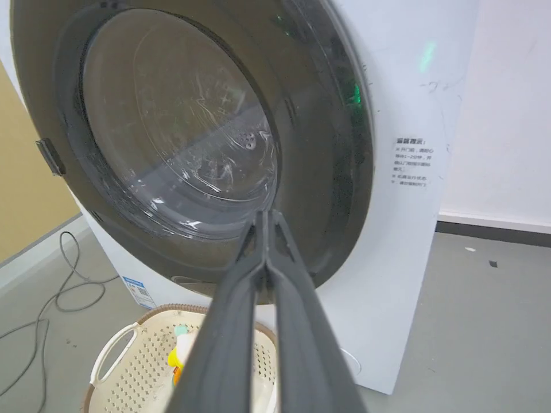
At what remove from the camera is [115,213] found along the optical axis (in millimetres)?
455

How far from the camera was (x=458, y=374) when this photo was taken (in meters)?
0.534

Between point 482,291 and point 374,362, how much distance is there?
400 mm

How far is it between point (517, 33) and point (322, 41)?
24.04 inches

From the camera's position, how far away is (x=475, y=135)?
67.5cm

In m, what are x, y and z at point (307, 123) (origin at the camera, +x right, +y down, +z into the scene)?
(0.027, -0.070, 0.236)

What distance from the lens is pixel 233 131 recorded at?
1.155 feet

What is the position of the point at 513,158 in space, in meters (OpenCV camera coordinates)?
(0.562, -0.113, 0.670)

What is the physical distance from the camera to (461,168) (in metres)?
0.729

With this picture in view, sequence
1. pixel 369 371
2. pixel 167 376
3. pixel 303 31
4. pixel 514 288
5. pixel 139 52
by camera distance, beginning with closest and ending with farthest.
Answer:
pixel 303 31 < pixel 139 52 < pixel 369 371 < pixel 167 376 < pixel 514 288

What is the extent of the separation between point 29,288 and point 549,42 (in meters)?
1.502

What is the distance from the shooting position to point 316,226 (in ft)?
0.951

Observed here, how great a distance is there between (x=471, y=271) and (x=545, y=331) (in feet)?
0.607

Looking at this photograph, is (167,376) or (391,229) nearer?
(391,229)

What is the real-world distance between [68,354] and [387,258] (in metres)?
0.781

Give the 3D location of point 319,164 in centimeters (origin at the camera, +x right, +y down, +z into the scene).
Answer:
(3.9, -3.7, 25.1)

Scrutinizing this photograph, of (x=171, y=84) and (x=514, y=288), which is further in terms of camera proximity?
(x=514, y=288)

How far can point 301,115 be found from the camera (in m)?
0.235

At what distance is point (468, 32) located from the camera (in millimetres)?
192

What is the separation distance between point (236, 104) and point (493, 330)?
0.685m

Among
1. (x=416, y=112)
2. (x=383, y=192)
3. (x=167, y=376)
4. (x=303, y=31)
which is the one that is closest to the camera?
(x=303, y=31)

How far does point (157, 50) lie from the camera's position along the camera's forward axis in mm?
318

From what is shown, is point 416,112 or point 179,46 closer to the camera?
point 416,112
